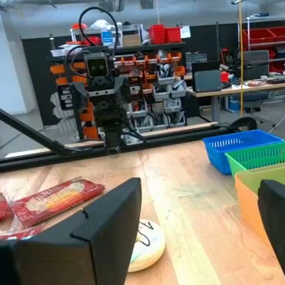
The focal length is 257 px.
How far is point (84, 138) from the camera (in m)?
2.782
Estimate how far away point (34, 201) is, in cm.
47.2
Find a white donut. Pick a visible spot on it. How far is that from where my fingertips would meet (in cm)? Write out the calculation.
Where the fingertips would meet: pixel (198, 187), depth ≈ 10.9 cm
White donut: pixel (145, 240), depth ≈ 32.8 cm
Forward = object depth - fingertip depth = 32.8 - 10.9 = 21.9 cm
Right of the fingertips ≈ -4.7 cm
Down from the fingertips ≈ 10.6 cm
Straight-line distance = sqrt(forward^2 + right^2 + down^2) = sqrt(21.9^2 + (-4.7)^2 + 10.6^2) = 24.8 cm
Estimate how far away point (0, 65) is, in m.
4.457
